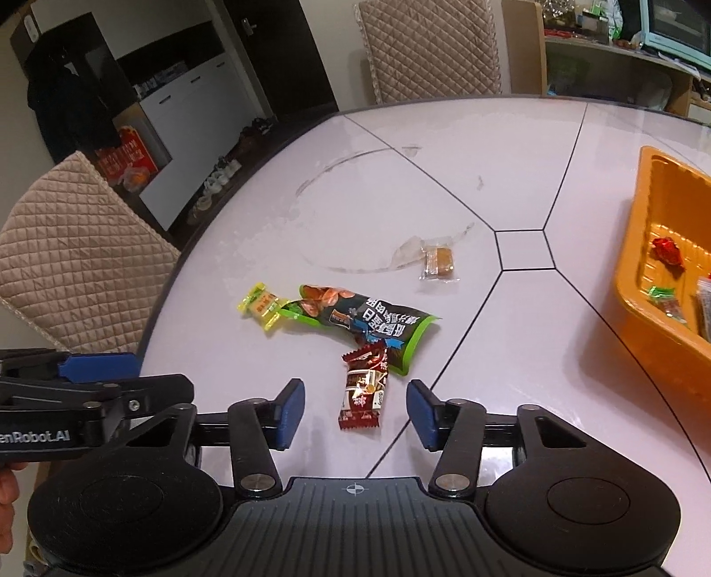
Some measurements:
Can you see whether the small yellow candy at x=262, y=306 or the point at x=374, y=187 is farther from the camera? Tell me briefly.
The point at x=374, y=187.

How far from the camera would you say the red candy at x=362, y=391 is? Tell me briefly.
I'd estimate 191 mm.

So is the green snack packet at x=355, y=318 further from the camera than 500 mm, would you say? True or false?
False.

Find the depth of the point at x=541, y=545. Tell me briefly.
The camera is 36 mm from the point at x=541, y=545.

Check: the orange basket at x=640, y=275 nearer than 60 mm to camera? True or false?
False.

